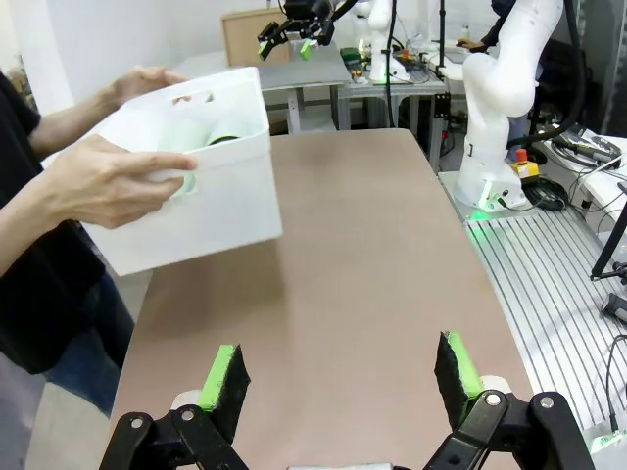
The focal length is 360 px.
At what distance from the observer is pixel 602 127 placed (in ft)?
8.47

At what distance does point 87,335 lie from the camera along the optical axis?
61.8 cm

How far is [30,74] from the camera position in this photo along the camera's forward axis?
1297mm

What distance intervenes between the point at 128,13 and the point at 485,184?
2.56 meters

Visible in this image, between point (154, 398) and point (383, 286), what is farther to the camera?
point (383, 286)

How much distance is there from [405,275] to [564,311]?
419 mm

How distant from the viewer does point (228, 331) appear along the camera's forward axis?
1.721 feet

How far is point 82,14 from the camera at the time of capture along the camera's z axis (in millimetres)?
1400

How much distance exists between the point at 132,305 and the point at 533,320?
73.78 inches

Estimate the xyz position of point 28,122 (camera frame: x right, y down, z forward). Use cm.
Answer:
(-54.2, -22.6, 48.4)

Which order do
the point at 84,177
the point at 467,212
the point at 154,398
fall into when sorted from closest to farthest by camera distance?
the point at 84,177 → the point at 154,398 → the point at 467,212

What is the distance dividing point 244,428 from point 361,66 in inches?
88.93

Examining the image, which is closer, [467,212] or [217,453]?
[217,453]

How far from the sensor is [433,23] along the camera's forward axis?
2.48 meters

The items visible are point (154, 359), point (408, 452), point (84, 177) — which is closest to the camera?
point (84, 177)

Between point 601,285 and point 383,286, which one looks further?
point 601,285

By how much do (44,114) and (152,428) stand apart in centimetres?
214.1

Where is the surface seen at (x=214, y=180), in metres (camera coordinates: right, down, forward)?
(-0.114, -0.069, 0.381)

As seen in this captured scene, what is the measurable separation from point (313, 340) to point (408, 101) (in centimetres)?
235.4

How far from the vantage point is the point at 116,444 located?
7.7cm

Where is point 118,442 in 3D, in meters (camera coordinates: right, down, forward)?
(-0.056, 0.056, 0.078)

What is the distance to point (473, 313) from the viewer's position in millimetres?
513

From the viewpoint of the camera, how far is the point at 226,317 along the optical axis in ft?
1.79
